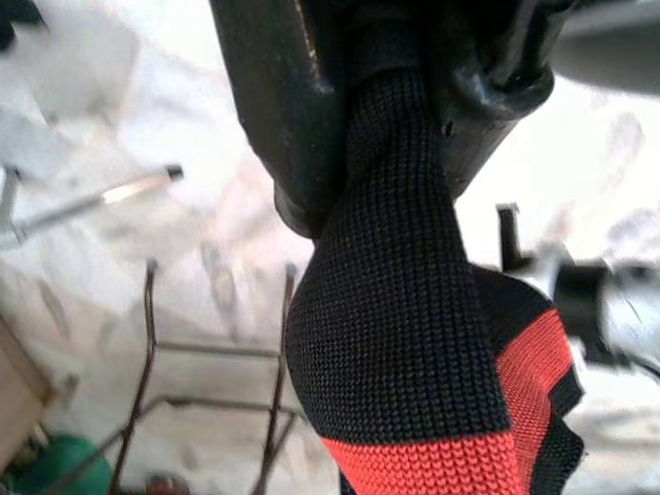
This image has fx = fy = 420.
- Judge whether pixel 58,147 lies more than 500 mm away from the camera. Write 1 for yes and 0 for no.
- 1
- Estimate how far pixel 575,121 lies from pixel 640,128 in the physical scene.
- In the real scene, pixel 640,128 and pixel 575,121 are separated by 121 mm, point to point.
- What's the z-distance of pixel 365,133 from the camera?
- From where the picture was taken, pixel 365,133 is about 60 mm away.
